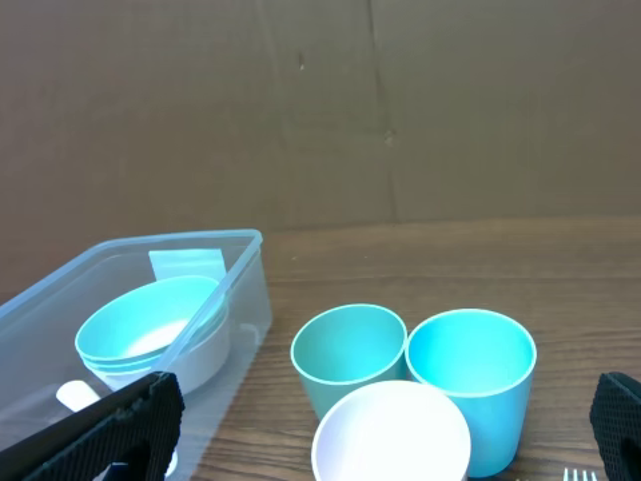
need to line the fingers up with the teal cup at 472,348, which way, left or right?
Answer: Right.
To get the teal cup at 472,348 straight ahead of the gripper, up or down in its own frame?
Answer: Down.
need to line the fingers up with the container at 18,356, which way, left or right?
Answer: Left.
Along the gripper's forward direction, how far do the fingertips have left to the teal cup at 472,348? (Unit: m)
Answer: 0.164 meters.
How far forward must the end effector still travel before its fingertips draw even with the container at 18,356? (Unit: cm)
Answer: 20.4 centimeters.
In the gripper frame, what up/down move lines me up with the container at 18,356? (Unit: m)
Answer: Down by 0.161 meters.
